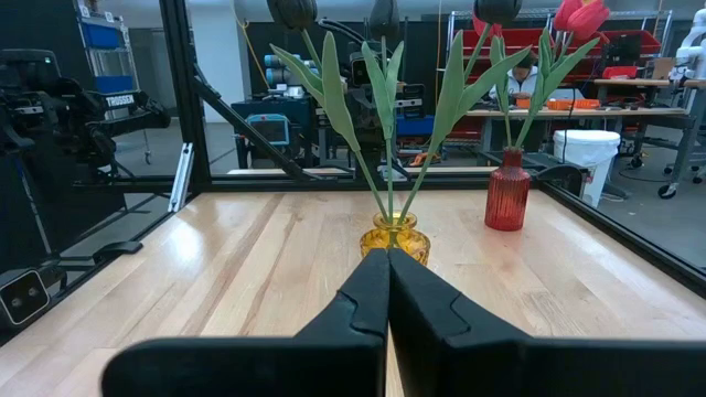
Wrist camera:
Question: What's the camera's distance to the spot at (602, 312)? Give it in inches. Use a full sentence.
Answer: The camera is separated from the spot at (602, 312) by 14.6 in.

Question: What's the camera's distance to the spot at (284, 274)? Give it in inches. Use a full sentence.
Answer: The camera is separated from the spot at (284, 274) by 18.0 in.

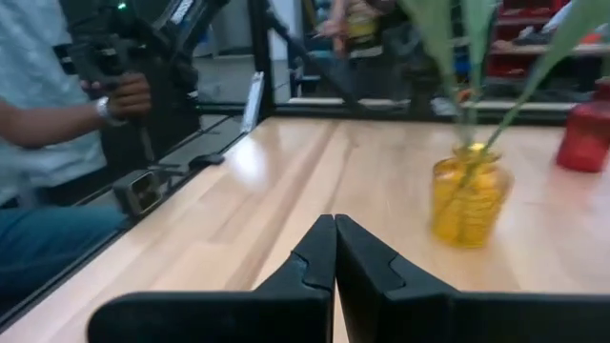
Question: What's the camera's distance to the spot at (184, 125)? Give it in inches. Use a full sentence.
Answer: The camera is separated from the spot at (184, 125) by 119.1 in.

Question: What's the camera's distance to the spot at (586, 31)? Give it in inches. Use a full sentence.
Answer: The camera is separated from the spot at (586, 31) by 8.6 in.

